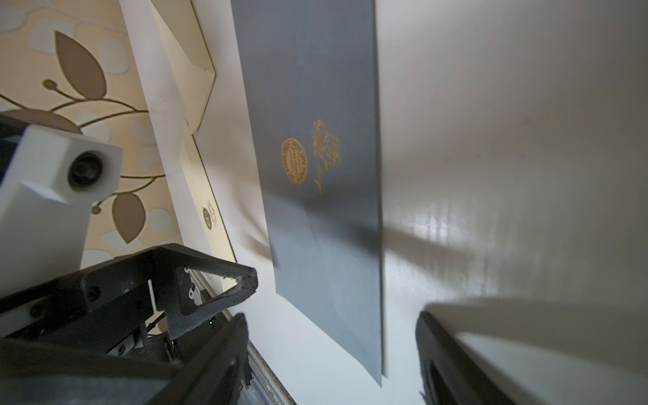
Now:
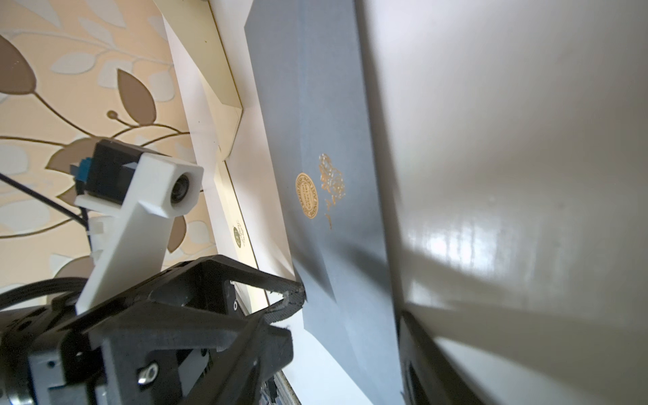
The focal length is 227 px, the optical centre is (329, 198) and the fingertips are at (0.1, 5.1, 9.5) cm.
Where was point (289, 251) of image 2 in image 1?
[265, 221]
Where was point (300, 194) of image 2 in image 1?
[285, 159]
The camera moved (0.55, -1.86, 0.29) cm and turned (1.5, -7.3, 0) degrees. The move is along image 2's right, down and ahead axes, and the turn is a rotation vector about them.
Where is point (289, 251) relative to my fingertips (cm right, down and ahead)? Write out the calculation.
Same point in image 1: (265, 221)
Lens distortion: small, but non-square pixels can throw off triangulation
Estimated depth ≈ 18.8 cm
Right of the camera ≈ -3.3 cm
Down from the camera ≈ 4.1 cm
Offset = (right, down, depth) − fingertips = (-3.3, 4.1, 18.8) − (0.1, 5.1, 9.5) = (-3.4, -1.0, 9.3) cm
If I closed now, would that point be between the fingertips? no
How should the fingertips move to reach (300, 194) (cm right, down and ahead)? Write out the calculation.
Same point in image 1: (285, 159)
Lens distortion: small
Without the rotation = (285, 159) rotated by (-1.5, 7.3, 0) degrees = (315, 166)
Parallax in y = 166 − 194 = -28 px
Pixels from centre = 166 − 198 = -32 px
Depth = (focal length × move down − pixels from centre × move ahead) / parallax = (227 × (-1.86) − (-32) × 0.29) / (-28) = (-422.22 − (-9.28)) / (-28) = -412.94 / (-28) = 14.7 cm
Right of the camera = (x − centre x) × depth / focal length = (300 − 329) × 14.7 / 227 = -1.9 cm
Down from the camera = (y − centre y) × depth / focal length = (194 − 198) × 14.7 / 227 = -0.3 cm
Offset = (right, down, depth) − fingertips = (-1.9, -0.3, 14.7) − (0.1, 5.1, 9.5) = (-2.0, -5.4, 5.2) cm
If I closed now, would that point be between the fingertips? no
